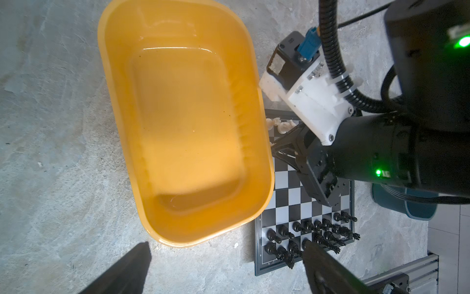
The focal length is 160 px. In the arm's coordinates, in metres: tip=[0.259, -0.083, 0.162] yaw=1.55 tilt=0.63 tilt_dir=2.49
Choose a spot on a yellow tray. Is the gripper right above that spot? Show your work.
Yellow tray: at (177, 50)
Where the gripper would land: (183, 197)
Error right in the image: about -0.010 m
Error up in the image: about 0.196 m
Image right, in the arm's axes = (cos(yaw), sin(yaw)) = (cos(1.55), sin(1.55)) = (0.021, 1.000)
Image up, in the arm's axes = (-sin(yaw), cos(yaw)) = (-1.000, 0.021)
Move = error right * image right + error up * image up = -0.010 * (0.021, 1.000) + 0.196 * (-1.000, 0.021) = (-0.196, -0.006) m
Target = tip + move = (0.259, -0.083) + (-0.196, -0.006) = (0.063, -0.089) m
Length of the move = sqrt((-0.196)^2 + (-0.006)^2) = 0.196 m
Lined up (within 0.02 m)? 0.196 >= 0.02, so no
